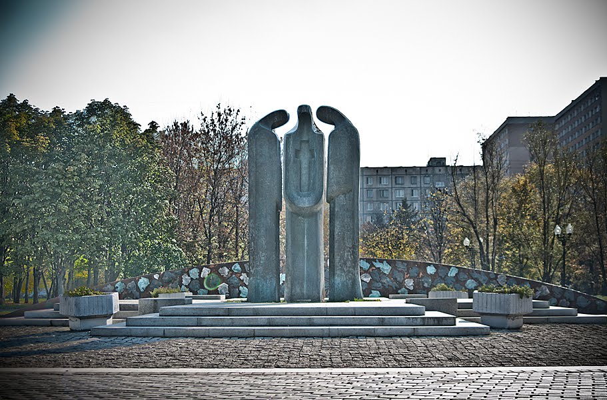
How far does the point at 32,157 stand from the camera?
29562 millimetres

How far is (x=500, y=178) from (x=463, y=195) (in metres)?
4.39

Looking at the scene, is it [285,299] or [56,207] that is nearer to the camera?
[285,299]

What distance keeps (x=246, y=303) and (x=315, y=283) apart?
1665 millimetres

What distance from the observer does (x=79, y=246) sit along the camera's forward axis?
27562mm

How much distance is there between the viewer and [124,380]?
789cm

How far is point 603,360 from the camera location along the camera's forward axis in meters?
9.41

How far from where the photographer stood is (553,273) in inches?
1357

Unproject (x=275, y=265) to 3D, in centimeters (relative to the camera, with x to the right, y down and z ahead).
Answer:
(-66, 152, 1512)

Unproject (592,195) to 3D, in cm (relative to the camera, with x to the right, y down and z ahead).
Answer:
(1682, -29, 3753)

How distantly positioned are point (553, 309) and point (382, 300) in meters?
4.30

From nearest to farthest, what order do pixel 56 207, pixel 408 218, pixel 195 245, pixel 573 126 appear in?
pixel 56 207 < pixel 195 245 < pixel 408 218 < pixel 573 126

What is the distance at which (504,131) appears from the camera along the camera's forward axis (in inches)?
3100

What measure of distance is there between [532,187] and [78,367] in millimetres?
33908

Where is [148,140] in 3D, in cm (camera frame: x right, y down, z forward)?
(-760, -293, 3175)

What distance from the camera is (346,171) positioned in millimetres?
15250

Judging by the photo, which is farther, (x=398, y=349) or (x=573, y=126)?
(x=573, y=126)

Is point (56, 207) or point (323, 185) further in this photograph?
point (56, 207)

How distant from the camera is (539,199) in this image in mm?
39406

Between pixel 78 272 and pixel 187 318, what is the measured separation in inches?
1087

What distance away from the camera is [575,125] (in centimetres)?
7131

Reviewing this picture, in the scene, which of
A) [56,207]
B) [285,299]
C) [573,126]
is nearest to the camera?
[285,299]

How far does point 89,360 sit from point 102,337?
2996mm
